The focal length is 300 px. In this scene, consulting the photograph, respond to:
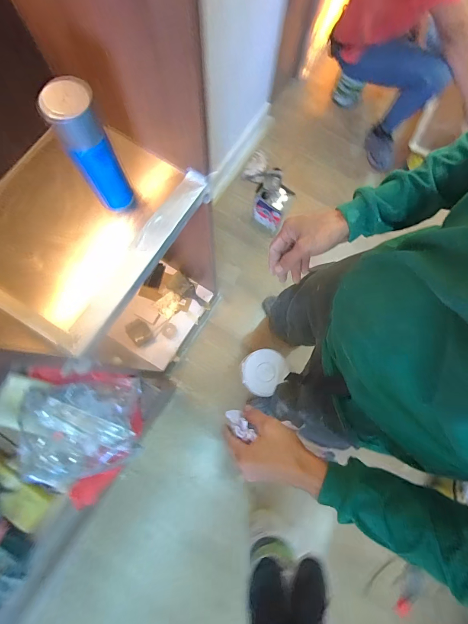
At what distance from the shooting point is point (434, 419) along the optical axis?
0.929ft

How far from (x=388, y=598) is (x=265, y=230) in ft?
5.595

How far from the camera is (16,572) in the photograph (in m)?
0.782

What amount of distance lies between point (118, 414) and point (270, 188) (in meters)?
1.034

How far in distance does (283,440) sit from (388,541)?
0.148 m

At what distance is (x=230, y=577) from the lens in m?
1.230

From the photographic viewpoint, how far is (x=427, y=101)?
130.3 cm

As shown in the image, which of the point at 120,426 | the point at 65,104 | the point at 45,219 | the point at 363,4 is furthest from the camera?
the point at 363,4

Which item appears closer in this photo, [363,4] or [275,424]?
[275,424]

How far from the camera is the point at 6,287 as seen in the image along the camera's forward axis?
0.546 m

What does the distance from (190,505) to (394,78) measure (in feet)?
6.702

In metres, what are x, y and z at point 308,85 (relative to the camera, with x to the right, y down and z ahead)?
(0.409, -1.249, 1.681)

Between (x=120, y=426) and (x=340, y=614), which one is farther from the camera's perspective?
(x=340, y=614)

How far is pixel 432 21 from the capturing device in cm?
113.9

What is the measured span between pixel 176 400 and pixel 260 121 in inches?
57.61

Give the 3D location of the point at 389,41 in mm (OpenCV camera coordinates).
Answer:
(616, -1071, 1208)

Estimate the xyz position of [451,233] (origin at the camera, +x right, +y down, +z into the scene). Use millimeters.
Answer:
(212, -77, 297)

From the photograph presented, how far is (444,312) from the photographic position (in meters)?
0.268

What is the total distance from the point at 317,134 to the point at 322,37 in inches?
18.93

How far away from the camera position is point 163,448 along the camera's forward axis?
1.271 metres

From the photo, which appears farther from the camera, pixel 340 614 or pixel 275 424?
pixel 340 614

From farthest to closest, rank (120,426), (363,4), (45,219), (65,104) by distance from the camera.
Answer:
(363,4) → (120,426) → (45,219) → (65,104)

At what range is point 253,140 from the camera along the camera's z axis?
165.6 cm
